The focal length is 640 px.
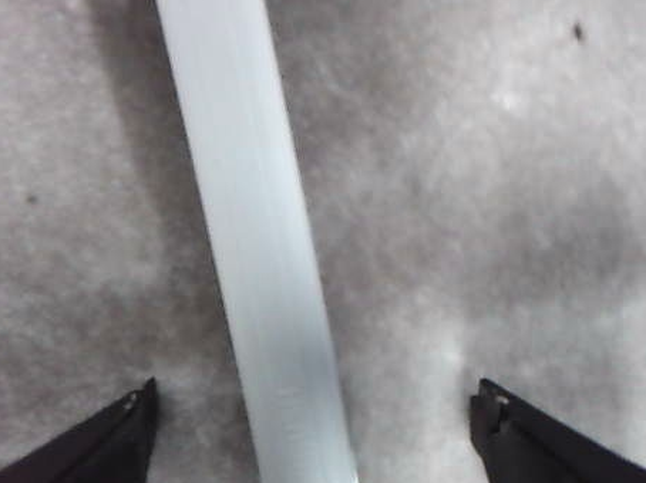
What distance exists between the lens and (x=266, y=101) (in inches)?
4.37

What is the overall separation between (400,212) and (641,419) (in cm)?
6.8

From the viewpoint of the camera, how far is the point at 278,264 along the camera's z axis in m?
0.111

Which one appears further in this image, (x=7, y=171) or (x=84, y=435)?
(x=7, y=171)

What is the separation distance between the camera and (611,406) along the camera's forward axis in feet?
0.450

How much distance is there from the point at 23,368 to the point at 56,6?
74 mm

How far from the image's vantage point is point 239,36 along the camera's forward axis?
0.109m

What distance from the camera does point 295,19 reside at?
0.137 meters

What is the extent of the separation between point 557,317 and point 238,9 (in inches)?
3.48

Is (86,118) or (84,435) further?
(86,118)

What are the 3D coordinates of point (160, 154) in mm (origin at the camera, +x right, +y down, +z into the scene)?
(-34, -18, 134)

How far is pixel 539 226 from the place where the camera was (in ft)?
0.452

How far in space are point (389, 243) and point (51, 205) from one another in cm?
7.0

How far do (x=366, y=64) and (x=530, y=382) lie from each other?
7.6 centimetres

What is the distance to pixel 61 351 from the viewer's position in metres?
0.132

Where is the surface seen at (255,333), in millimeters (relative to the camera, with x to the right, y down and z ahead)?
(-12, 16, 112)

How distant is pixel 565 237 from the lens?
0.138 m

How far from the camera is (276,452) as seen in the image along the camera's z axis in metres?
0.113

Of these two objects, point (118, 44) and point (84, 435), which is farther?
point (118, 44)

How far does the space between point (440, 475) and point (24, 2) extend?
130 mm

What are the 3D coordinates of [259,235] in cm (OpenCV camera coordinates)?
(-1.1, -0.1, 11.0)
